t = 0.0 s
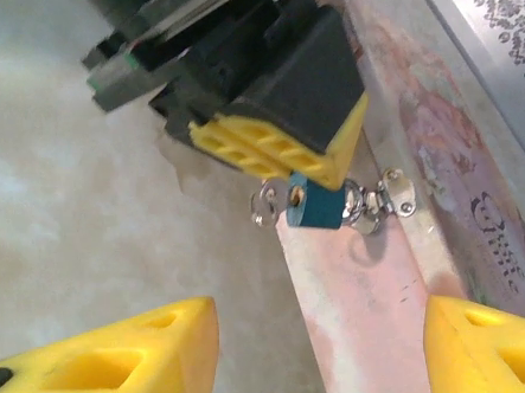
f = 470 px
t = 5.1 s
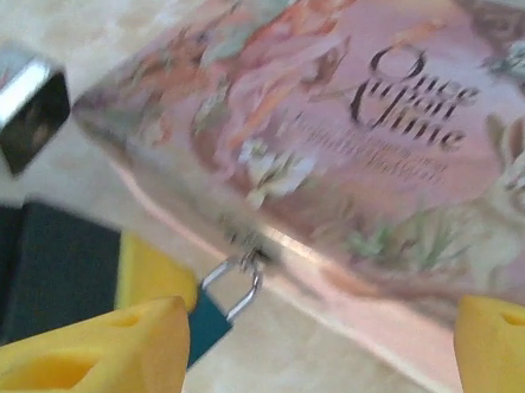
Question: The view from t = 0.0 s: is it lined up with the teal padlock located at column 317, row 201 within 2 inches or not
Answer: Yep.

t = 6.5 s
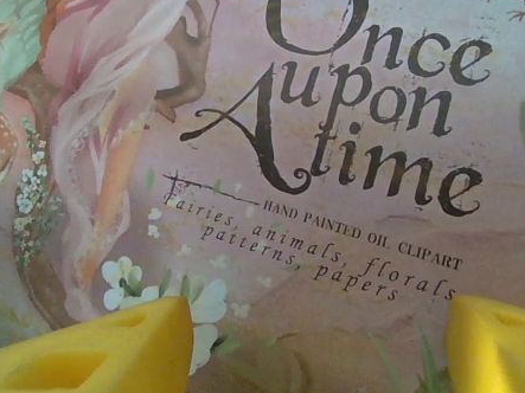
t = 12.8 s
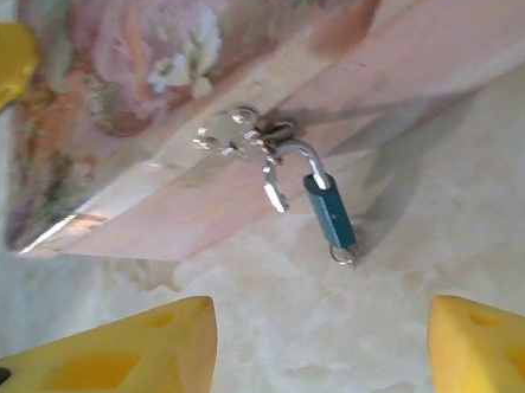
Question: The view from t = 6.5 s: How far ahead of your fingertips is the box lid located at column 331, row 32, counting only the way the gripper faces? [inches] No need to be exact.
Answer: 2 inches more.

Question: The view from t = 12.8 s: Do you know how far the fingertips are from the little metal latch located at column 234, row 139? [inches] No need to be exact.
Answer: My estimate: 3 inches.

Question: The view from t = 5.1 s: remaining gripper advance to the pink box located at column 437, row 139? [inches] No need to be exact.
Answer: The pink box located at column 437, row 139: 4 inches.

